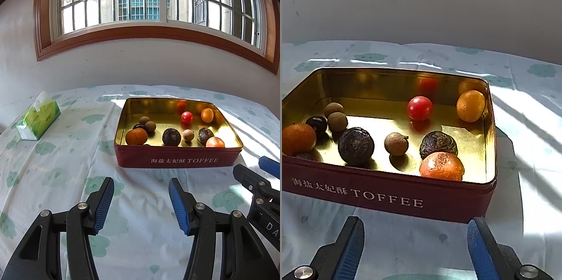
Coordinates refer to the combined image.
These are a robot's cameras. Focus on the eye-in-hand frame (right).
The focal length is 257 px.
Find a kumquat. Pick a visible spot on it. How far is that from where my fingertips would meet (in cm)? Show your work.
Where the fingertips would meet: at (416, 228), depth ~ 12.9 cm
Kumquat: at (471, 105), depth ~ 29.7 cm
Forward = object depth - fingertip depth = 29.7 - 12.9 = 16.8 cm
Right of the fingertips ~ 6.6 cm
Down from the fingertips ~ -9.8 cm
Distance = sqrt(forward**2 + right**2 + down**2) = sqrt(16.8**2 + 6.6**2 + (-9.8)**2) = 20.5 cm
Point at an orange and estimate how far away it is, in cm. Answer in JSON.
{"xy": [297, 137], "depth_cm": 24.8}
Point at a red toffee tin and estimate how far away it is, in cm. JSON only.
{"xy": [375, 197], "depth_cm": 20.9}
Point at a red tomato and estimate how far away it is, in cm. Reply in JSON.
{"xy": [419, 108], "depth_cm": 30.1}
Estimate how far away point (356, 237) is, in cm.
10.4
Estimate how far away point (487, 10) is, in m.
0.538
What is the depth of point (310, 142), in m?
0.256
